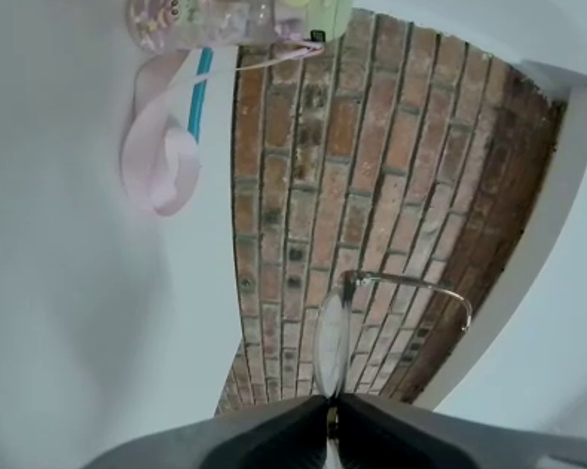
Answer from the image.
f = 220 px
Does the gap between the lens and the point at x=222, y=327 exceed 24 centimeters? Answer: Yes.
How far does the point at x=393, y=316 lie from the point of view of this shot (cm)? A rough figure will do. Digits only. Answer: 57
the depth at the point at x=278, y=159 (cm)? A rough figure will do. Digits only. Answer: 46
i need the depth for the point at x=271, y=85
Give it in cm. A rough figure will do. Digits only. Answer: 41
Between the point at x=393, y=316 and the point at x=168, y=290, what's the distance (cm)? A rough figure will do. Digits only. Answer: 56
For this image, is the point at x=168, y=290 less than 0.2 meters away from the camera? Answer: No.
